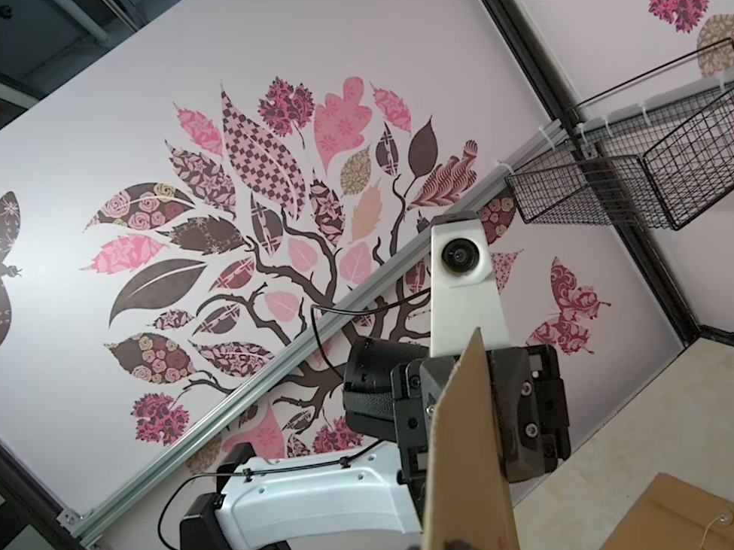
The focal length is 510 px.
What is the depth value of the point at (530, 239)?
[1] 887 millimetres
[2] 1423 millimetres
[1]
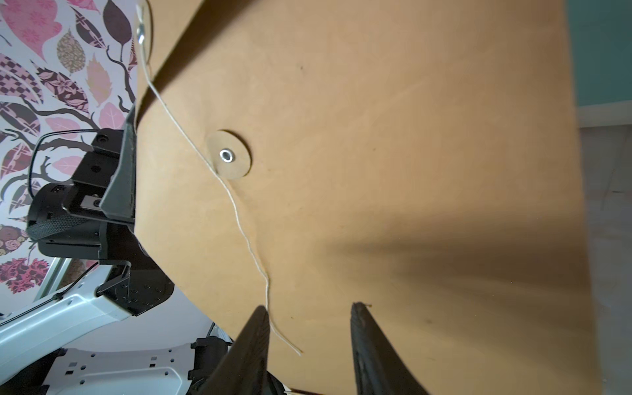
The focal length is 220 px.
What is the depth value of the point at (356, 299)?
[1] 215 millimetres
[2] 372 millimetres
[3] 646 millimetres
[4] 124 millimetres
[4]
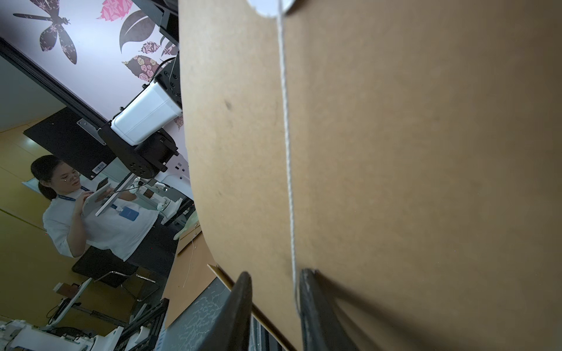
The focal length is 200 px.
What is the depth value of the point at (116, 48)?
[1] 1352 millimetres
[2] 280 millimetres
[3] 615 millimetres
[3]
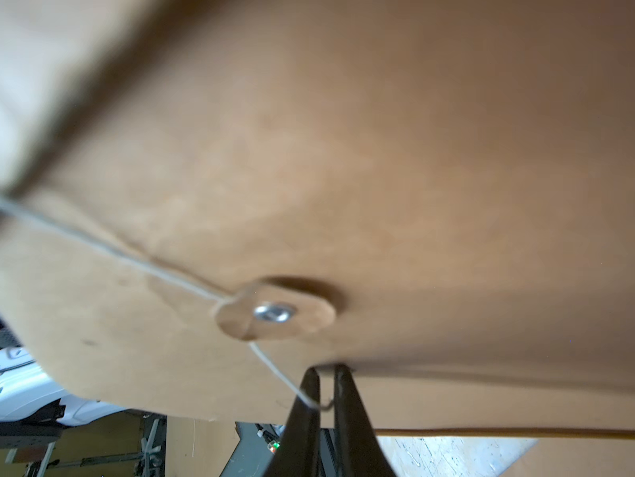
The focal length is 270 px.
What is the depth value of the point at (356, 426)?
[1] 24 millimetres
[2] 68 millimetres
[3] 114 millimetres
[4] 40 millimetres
[2]
